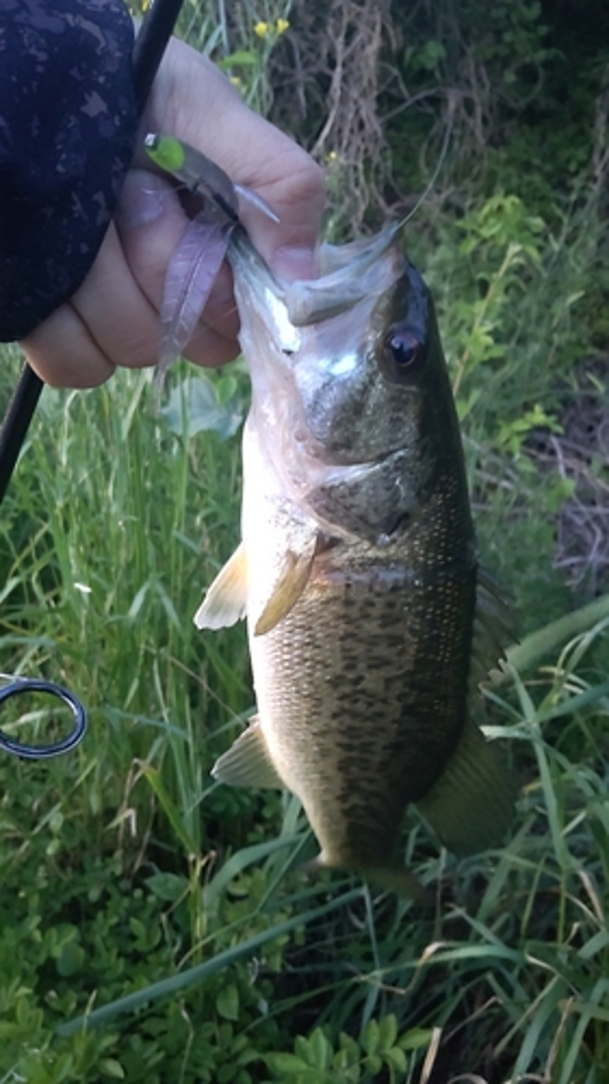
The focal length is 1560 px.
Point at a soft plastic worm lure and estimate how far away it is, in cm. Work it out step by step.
Pixel: (196, 241)
Opposite edges: (161, 384), (204, 157)
Apparent size = √((204 - 161)² + (384 - 157)²) = 231 px
Physical size ≈ 6.9 cm
Depth = focal length × physical size / apparent size = 1560 × 6.9 / 231 = 46.6 cm
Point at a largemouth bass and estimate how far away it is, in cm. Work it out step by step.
Pixel: (358, 566)
Opposite edges: (326, 248), (391, 885)
Apparent size = √((391 - 326)² + (885 - 248)²) = 640 px
Physical size ≈ 22.3 cm
Depth = focal length × physical size / apparent size = 1560 × 22.3 / 640 = 54.4 cm
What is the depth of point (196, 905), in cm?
66.8
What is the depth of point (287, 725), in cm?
57.8
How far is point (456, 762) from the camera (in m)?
0.587
